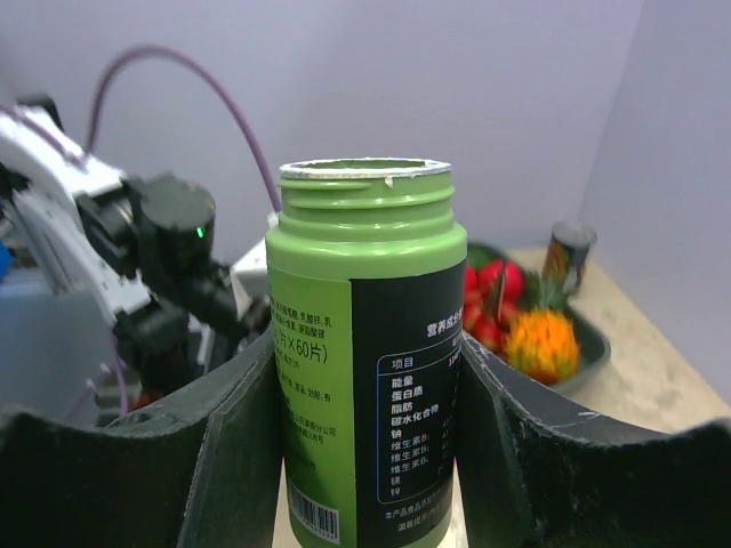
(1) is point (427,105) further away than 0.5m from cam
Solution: Yes
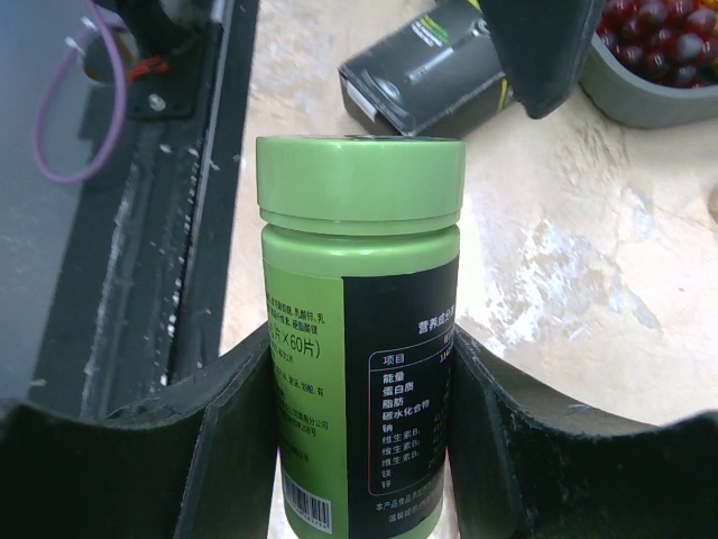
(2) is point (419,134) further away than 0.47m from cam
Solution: No
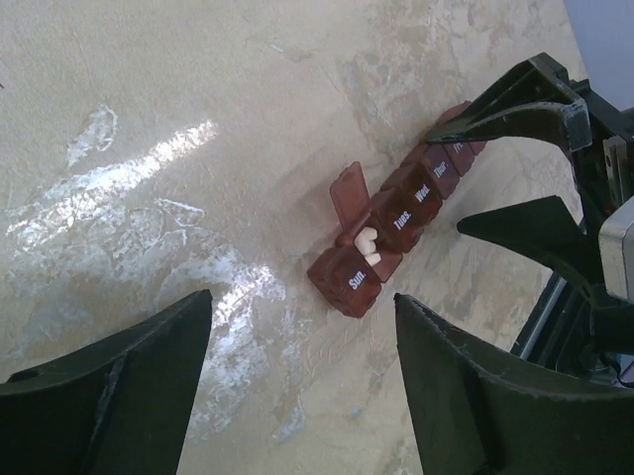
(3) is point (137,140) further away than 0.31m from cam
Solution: No
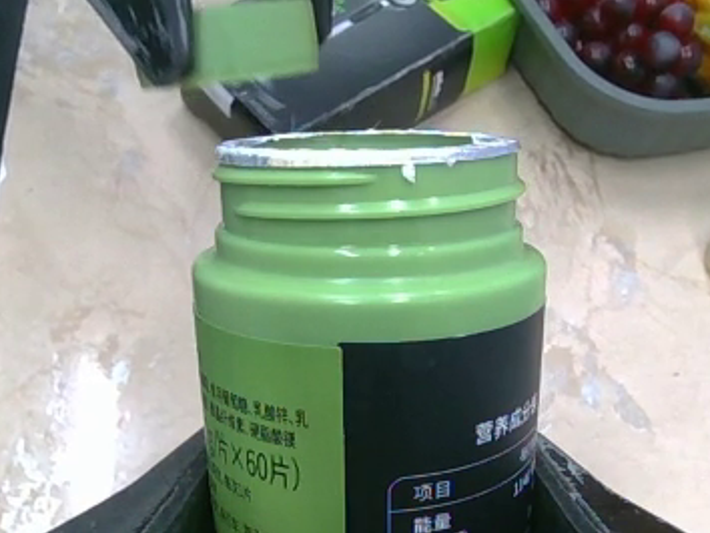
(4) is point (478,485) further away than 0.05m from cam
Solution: Yes
